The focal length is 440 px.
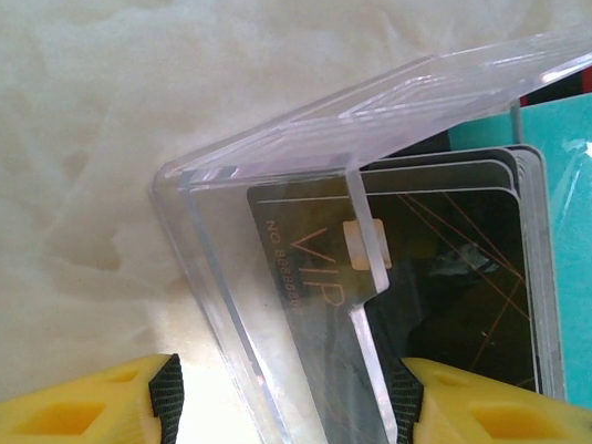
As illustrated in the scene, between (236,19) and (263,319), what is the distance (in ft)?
0.243

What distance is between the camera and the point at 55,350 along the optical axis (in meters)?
0.088

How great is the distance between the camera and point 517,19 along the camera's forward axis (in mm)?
157

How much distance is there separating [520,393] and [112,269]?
3.21 inches

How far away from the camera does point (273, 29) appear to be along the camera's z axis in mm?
104

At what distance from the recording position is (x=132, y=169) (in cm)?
9.1

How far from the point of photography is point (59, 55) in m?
0.080

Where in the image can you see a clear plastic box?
(401, 95)

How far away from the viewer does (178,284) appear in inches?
3.95

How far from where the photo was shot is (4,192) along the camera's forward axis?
0.258 feet

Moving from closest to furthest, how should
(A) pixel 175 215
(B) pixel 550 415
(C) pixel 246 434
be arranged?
(B) pixel 550 415, (A) pixel 175 215, (C) pixel 246 434

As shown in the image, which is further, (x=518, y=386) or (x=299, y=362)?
(x=299, y=362)

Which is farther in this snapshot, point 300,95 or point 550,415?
point 300,95

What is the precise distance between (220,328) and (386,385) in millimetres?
42

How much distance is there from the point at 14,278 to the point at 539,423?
95mm

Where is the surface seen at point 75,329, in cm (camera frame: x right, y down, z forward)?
(-4.6, 2.2, 8.9)

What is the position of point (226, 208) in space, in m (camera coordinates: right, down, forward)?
(-0.017, -0.003, 0.104)

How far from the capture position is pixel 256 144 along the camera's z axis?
103 mm
